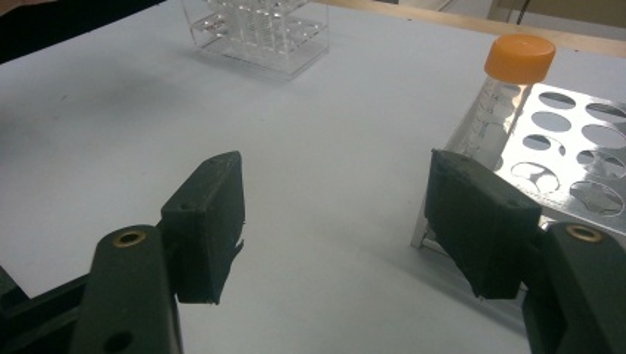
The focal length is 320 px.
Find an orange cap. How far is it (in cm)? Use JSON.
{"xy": [520, 56], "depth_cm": 11.3}
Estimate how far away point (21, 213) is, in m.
0.240
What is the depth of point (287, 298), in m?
0.187
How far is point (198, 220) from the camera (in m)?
0.070
